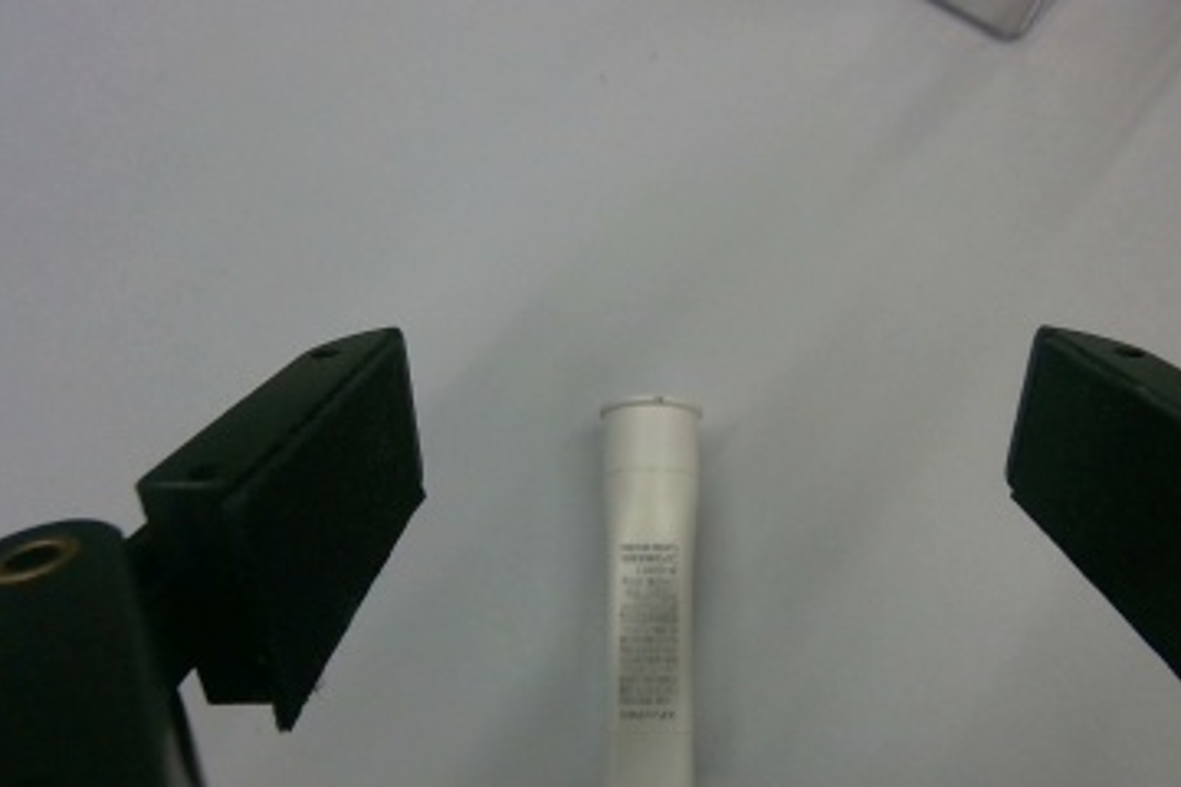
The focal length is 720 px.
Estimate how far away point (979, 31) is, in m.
0.247
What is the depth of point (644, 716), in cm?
15.8
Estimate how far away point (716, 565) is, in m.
0.189
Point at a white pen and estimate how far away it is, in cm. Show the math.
Pixel: (651, 575)
Endpoints: (608, 591), (693, 591)
Apparent size = 693 − 608 = 85 px
True size ≈ 2.0 cm
Distance from the camera = focal length × true size / apparent size = 720 × 2.0 / 85 = 16.9 cm
